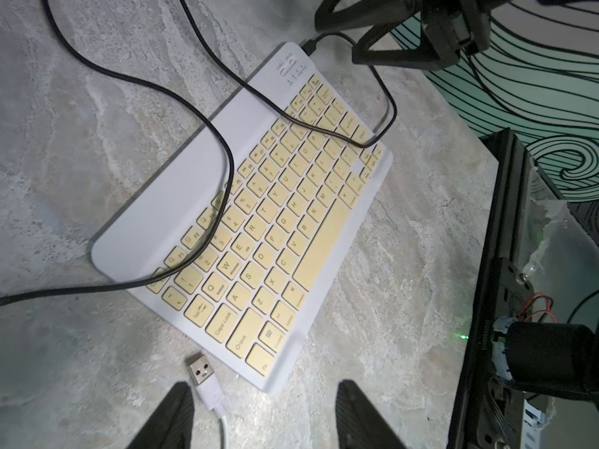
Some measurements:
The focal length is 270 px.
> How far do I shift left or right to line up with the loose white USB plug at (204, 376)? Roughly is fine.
left: 38 mm
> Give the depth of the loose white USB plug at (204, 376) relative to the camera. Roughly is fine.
approx. 171 mm
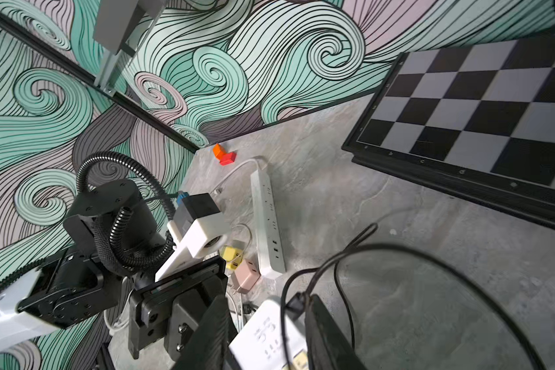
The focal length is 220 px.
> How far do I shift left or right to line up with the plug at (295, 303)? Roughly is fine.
right: 23 mm
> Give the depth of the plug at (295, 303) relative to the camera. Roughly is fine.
approx. 157 mm
